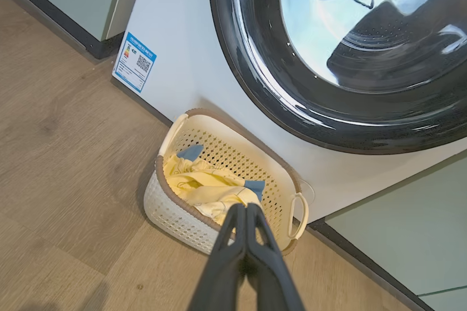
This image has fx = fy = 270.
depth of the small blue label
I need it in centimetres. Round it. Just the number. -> 54
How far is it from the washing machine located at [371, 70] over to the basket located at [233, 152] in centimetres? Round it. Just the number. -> 31
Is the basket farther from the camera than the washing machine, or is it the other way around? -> basket
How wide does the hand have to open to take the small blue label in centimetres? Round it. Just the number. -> 7
